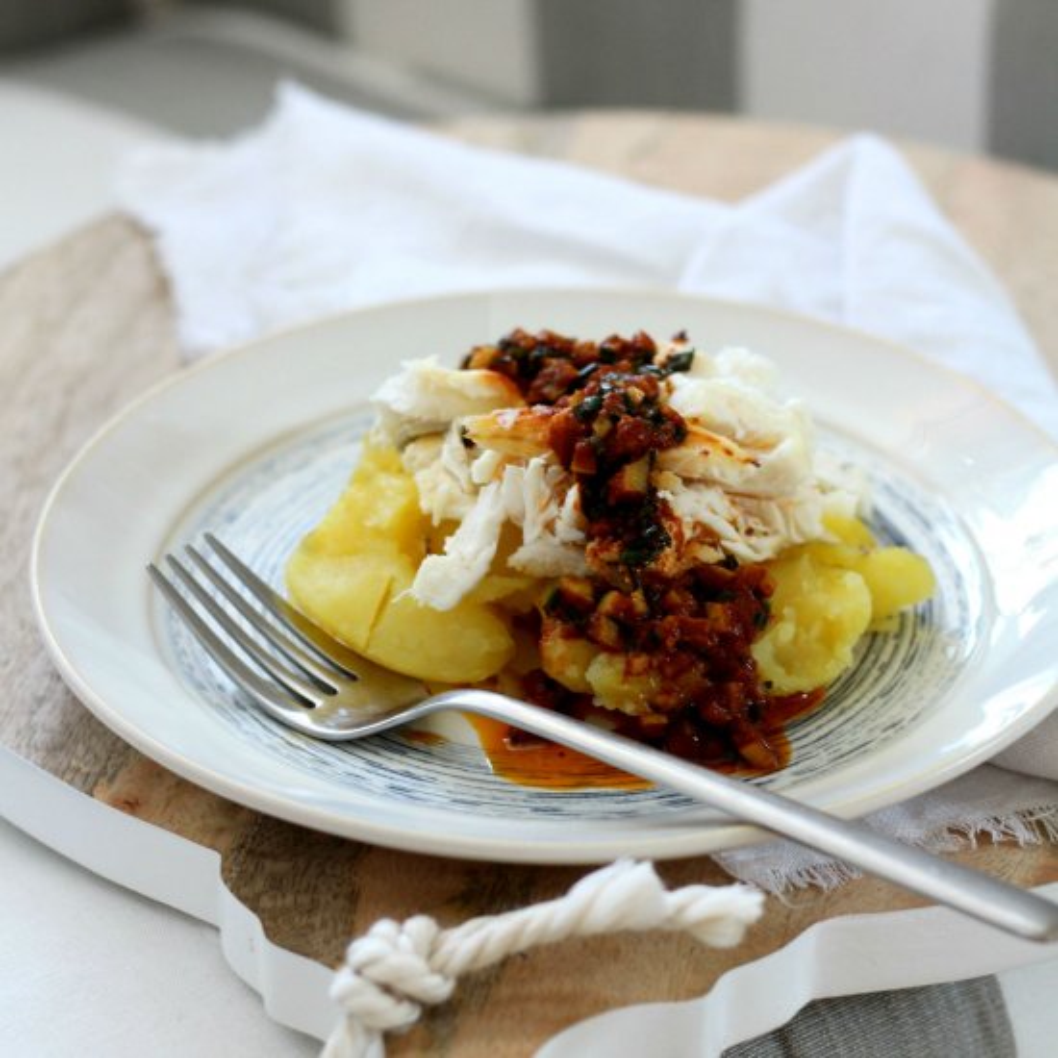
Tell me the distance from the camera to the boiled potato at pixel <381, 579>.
58.0 cm
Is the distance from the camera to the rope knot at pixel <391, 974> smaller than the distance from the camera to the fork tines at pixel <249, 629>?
yep
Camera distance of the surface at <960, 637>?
58.1 cm
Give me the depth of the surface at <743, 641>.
56.0 cm
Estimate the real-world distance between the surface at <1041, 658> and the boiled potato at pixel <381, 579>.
16.1 cm
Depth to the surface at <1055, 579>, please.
58.0 cm
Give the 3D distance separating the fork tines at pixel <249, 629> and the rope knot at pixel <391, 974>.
14.0 cm
